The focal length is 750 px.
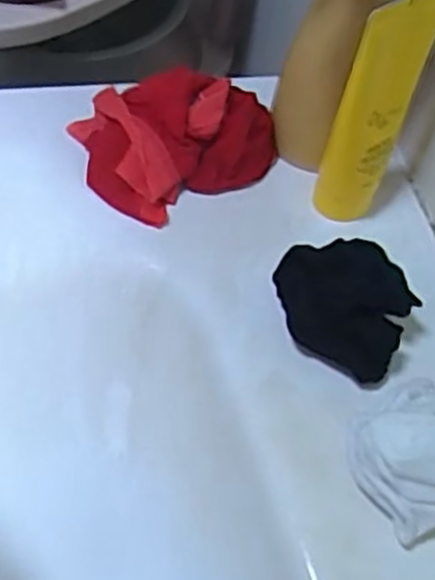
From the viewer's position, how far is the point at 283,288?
43.5 centimetres

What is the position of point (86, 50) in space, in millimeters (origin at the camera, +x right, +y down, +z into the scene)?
(-128, -233, 726)

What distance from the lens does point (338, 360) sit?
1.409ft

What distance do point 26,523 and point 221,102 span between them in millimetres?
297

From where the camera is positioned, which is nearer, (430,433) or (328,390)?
(430,433)

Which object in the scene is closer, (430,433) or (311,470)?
(430,433)

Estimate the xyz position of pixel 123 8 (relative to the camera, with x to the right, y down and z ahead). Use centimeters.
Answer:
(-8.2, -24.6, 65.2)

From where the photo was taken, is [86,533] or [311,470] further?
[86,533]

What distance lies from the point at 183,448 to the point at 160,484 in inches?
1.07

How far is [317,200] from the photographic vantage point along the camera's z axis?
0.499 meters

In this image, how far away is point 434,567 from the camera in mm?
381

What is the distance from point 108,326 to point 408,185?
0.742 feet

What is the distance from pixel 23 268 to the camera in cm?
45.4

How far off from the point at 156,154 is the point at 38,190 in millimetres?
81

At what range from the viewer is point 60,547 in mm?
455

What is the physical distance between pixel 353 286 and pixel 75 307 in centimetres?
16.6

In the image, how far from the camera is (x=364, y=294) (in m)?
0.414

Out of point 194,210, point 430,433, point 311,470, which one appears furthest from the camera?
point 194,210

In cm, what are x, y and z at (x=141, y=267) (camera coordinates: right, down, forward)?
(-4.8, -1.4, 47.3)

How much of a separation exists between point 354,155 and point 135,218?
0.462 ft

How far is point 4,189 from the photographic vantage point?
48.0 centimetres

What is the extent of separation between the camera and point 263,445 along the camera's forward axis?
0.425 m

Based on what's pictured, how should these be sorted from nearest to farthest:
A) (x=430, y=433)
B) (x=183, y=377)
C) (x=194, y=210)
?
(x=430, y=433)
(x=183, y=377)
(x=194, y=210)
